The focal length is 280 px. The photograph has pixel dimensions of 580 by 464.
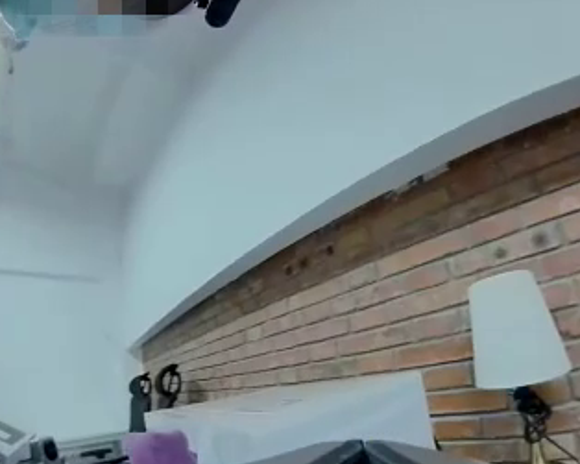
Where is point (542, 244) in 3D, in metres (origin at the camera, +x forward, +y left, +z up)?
(0.408, -0.480, 0.003)

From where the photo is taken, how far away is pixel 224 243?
1075mm

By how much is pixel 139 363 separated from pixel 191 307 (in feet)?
5.242

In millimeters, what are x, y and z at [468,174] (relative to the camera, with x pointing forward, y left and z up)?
(568, -396, 151)

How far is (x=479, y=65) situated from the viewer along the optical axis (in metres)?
0.471

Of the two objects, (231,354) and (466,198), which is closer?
(466,198)

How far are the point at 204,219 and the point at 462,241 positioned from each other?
3.453ft

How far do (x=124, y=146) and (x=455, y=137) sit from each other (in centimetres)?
275.8

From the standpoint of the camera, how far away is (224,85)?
1512 mm

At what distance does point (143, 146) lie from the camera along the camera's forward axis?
2540 millimetres

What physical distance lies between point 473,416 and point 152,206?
7.612 feet

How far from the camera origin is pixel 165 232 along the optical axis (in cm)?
173.2

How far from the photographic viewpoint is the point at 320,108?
2.674 feet

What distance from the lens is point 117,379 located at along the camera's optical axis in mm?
2253

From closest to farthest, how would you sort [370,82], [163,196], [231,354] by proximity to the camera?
1. [370,82]
2. [231,354]
3. [163,196]

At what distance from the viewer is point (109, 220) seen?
291.5cm

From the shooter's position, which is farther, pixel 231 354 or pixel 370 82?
pixel 231 354

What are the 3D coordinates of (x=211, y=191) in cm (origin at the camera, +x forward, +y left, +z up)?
(127.4, 34.2, 18.1)

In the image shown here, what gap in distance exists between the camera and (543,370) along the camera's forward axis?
243 millimetres

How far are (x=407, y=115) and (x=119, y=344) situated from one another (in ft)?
9.599

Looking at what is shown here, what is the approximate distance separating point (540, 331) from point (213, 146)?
1.421m

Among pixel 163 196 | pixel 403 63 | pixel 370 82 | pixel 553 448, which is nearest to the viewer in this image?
pixel 553 448

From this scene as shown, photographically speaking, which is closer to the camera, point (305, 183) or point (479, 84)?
point (479, 84)
